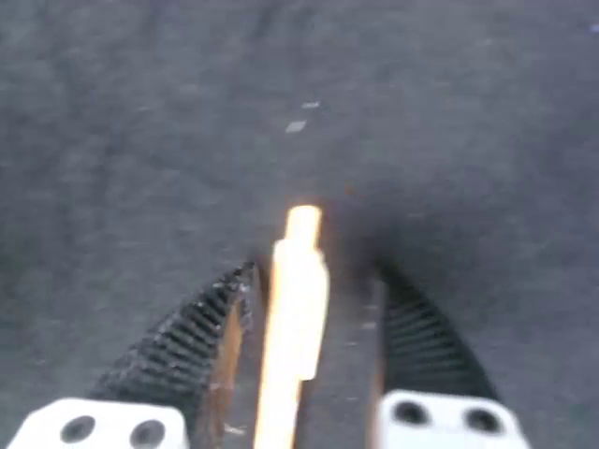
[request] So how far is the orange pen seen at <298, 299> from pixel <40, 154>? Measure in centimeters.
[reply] 9cm.
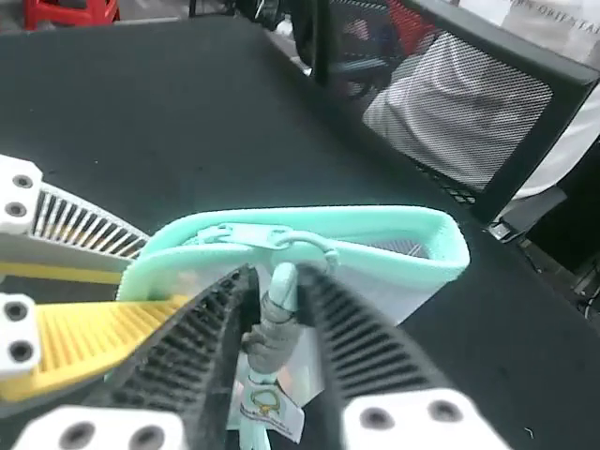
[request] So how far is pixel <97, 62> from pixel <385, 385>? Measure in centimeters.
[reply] 58cm.
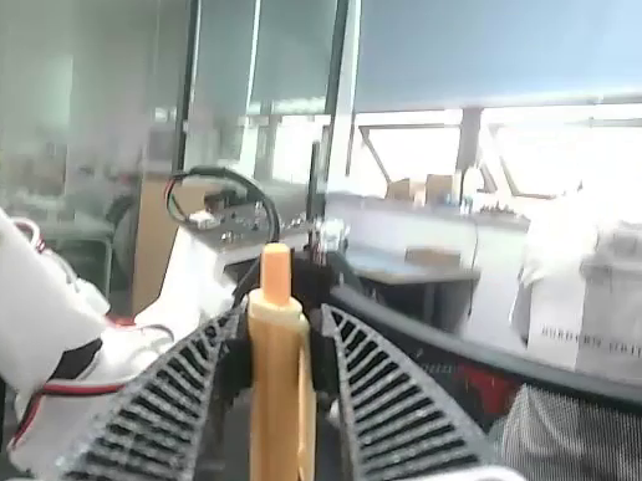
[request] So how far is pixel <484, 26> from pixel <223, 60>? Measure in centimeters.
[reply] 127cm.
